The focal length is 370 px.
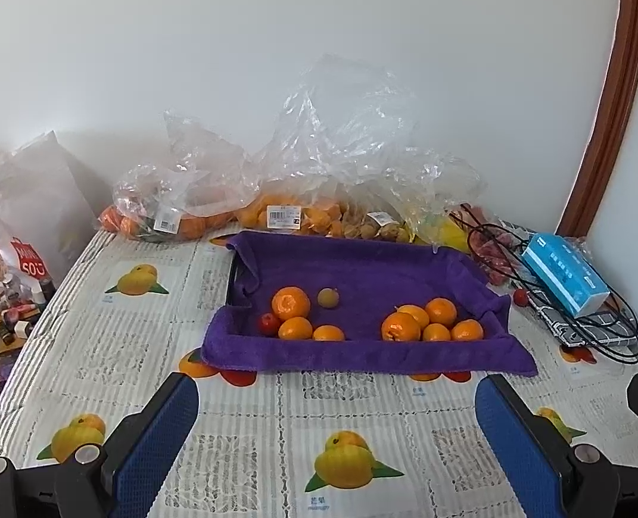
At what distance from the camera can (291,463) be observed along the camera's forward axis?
276 mm

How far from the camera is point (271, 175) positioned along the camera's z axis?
0.456 meters

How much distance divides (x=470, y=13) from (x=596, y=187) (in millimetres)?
474

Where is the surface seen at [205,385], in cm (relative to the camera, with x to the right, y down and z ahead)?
(-11.3, 12.3, 33.5)

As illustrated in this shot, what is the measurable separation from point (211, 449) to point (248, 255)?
0.268 m

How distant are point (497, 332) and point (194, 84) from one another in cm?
60.3

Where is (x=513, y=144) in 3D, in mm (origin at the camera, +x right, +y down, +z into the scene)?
(395, -239, 649)

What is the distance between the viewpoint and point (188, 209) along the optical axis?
47.7 centimetres

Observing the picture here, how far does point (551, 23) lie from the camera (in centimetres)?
49.9

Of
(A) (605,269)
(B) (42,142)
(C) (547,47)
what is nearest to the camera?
(B) (42,142)

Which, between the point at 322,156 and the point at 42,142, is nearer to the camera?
the point at 322,156

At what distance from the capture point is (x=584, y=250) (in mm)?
666

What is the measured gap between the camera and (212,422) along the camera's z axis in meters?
0.301

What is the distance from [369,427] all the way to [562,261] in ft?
1.405

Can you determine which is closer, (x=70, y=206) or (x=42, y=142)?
(x=42, y=142)

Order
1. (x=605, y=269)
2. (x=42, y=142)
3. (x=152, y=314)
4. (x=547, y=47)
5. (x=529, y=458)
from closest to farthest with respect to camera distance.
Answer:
(x=529, y=458) < (x=152, y=314) < (x=42, y=142) < (x=547, y=47) < (x=605, y=269)

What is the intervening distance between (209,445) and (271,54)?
567 millimetres

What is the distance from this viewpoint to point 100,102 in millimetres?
546

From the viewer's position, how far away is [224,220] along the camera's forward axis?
577 mm

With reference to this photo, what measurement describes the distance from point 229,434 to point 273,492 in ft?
0.222

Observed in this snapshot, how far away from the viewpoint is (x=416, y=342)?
0.375 metres

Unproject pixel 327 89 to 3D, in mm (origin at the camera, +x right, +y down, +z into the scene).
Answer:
(9, -224, 445)

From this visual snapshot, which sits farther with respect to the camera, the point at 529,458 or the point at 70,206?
the point at 70,206
